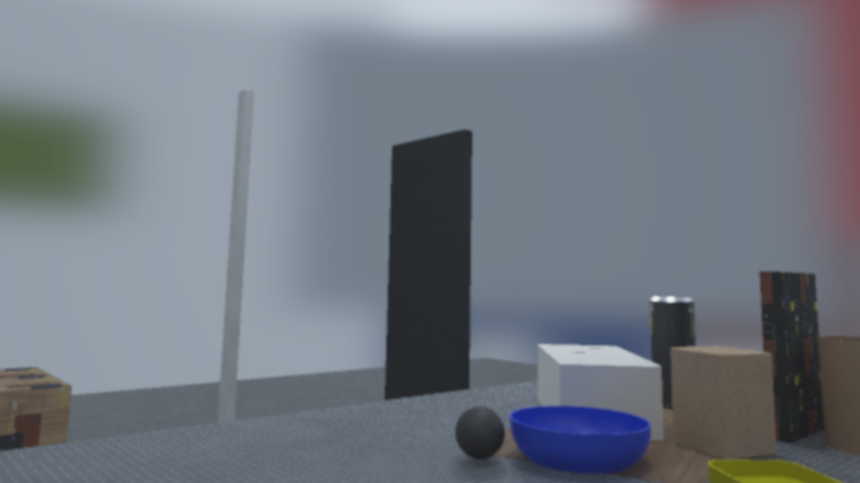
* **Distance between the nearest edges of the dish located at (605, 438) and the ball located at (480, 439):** 0.6 centimeters
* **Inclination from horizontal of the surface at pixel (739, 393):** 90 deg
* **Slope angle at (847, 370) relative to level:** 90 deg
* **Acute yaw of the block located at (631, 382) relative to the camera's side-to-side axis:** 87 deg
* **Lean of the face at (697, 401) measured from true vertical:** 0 deg
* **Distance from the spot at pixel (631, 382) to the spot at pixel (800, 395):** 17.7 centimeters
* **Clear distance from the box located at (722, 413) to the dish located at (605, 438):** 5.9 centimeters
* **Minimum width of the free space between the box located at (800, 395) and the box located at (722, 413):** 4.4 centimeters
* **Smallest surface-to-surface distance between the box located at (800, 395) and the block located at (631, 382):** 10.8 centimeters
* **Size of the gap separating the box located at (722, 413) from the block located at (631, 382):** 1.4 centimeters
